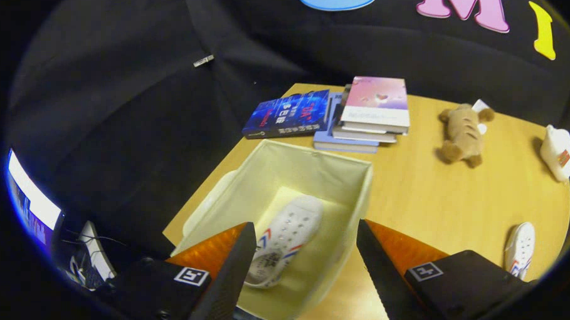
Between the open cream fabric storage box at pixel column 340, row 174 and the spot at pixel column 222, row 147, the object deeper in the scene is the spot at pixel column 222, row 147.
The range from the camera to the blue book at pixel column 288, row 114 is 59.6 centimetres.
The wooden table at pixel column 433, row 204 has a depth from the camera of 33.7 centimetres.
